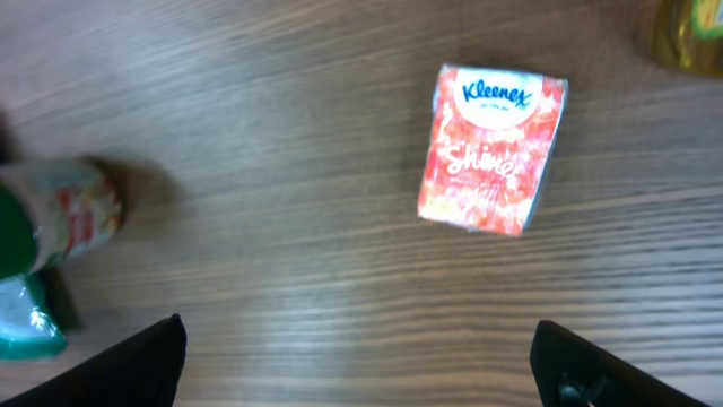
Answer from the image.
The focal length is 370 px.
Which image half, right or left, should the arm drop a lid in so it shares a side with the bottle at (61,205)?

left

After a horizontal flip of the picture, which one should I tell a viewer is the leftmost, the bottle at (61,205) or the orange Kleenex tissue pack?

the orange Kleenex tissue pack

A graduated filter darkens the photo progressively toward its bottom edge. Which of the orange Kleenex tissue pack or the bottle at (61,205) gets darkened more?

the bottle

Pulling the orange Kleenex tissue pack to centre it in the picture: is the trailing edge its right or left side?

right

